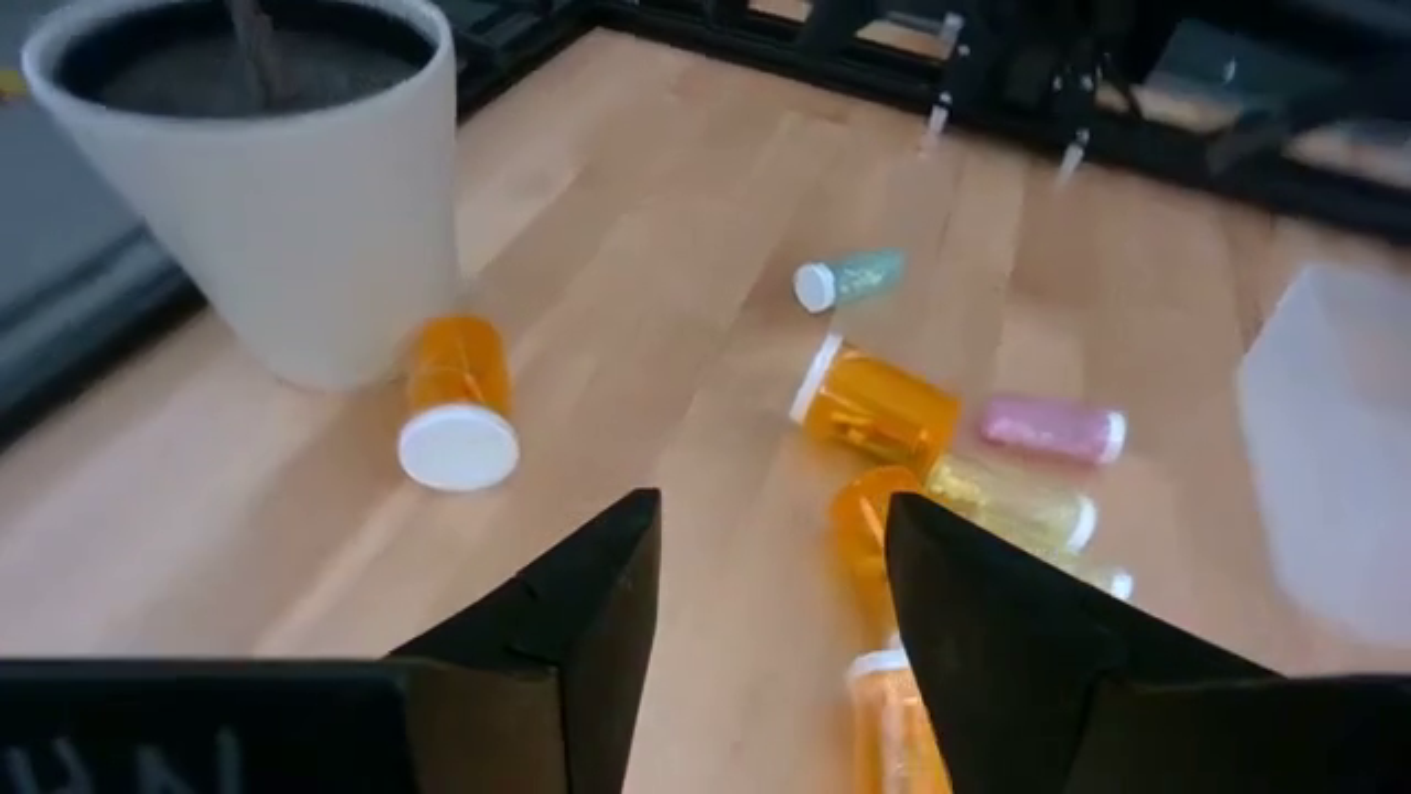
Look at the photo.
### In the real world, how wide is the white cap at (457, 444)?
roughly 0.044 m

### Give the true size of the orange bottle at (869, 406) along its longest axis.
roughly 0.069 m

